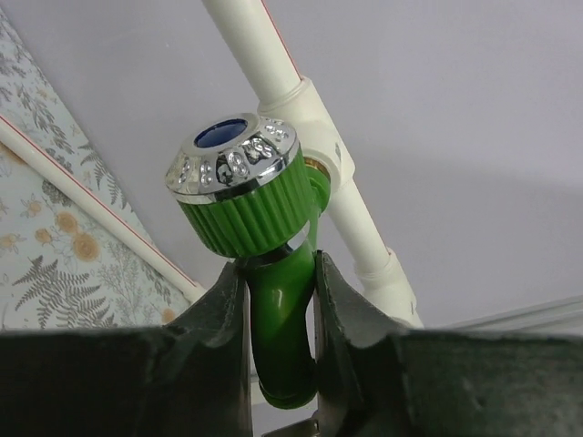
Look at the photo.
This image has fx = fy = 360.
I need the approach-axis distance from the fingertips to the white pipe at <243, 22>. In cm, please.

8.3

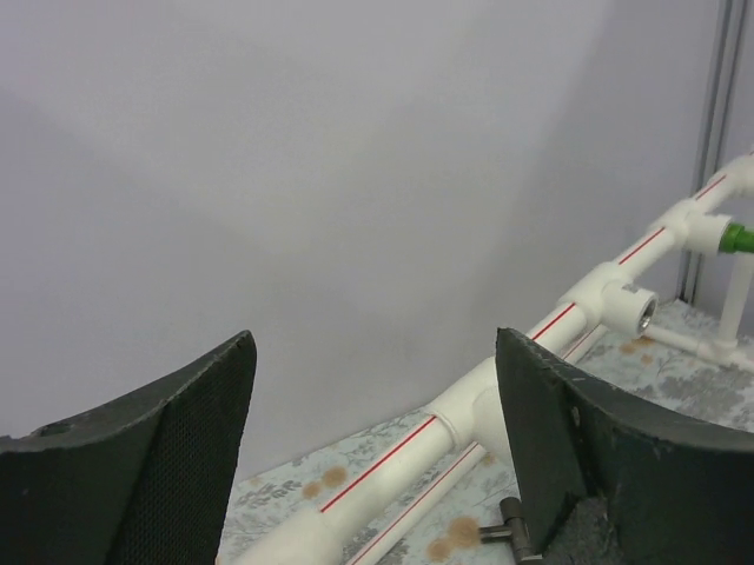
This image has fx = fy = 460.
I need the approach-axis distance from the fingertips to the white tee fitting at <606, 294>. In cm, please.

13.5

